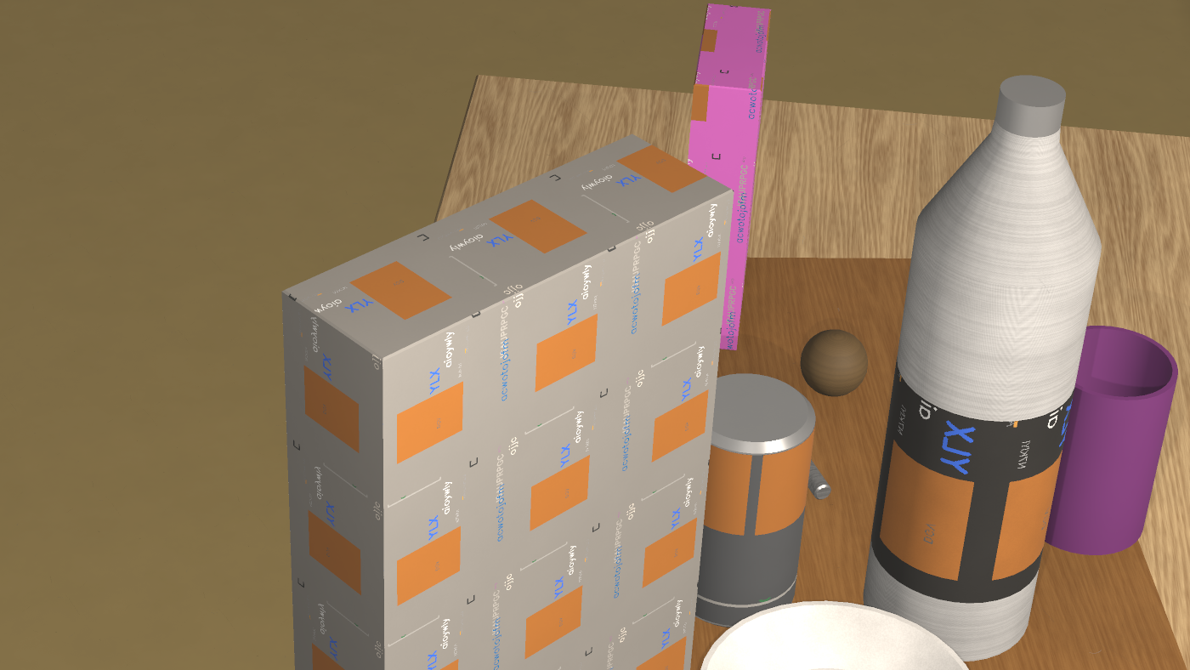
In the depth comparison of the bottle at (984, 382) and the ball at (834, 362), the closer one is the bottle.
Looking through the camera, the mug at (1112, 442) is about 1.3 m away.
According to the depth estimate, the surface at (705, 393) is 1.1 m from the camera.
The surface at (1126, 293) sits 1.5 m from the camera.
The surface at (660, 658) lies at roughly 1.1 m from the camera.
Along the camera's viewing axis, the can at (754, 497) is 1.2 m out.
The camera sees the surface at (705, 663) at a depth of 1.2 m.
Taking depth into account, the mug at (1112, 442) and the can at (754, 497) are 0.2 m apart.
